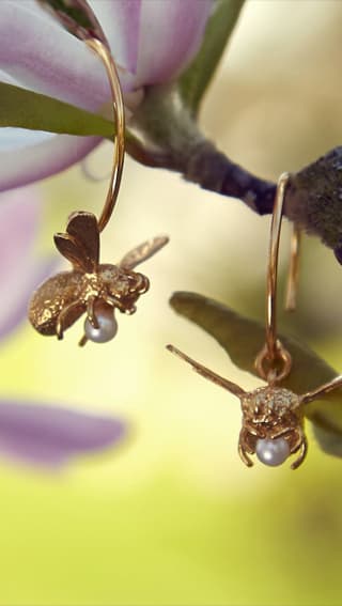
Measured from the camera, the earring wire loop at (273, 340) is 5.7 inches away.
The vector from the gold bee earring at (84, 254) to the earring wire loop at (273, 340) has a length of 0.9 inches.
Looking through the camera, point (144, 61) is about 5.8 inches away.
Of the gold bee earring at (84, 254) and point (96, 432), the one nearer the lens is the gold bee earring at (84, 254).
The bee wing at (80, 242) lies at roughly 5.7 inches from the camera.
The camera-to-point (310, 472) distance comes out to 7.3 inches.
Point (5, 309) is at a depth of 7.2 inches.
